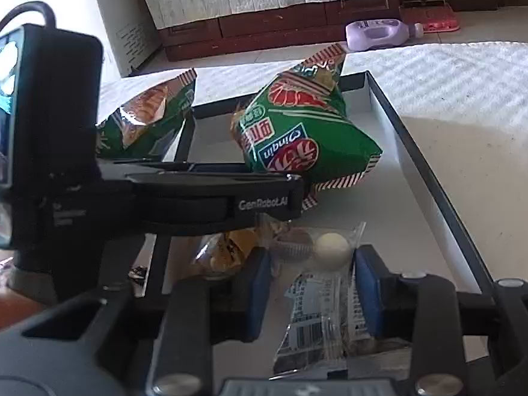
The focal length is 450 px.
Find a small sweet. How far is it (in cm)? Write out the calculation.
Position in the image: (331, 249)
Endpoints: (326, 233), (338, 269)
Span in the image = sqrt((338 - 326)^2 + (269 - 233)^2) = 38 px
True span: about 1.2 cm
Distance = focal length * true span / span in the image = 450 * 1.2 / 38 = 14.2 cm
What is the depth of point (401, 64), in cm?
51.5
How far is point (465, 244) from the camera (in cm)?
21.8
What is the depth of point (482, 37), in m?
1.86
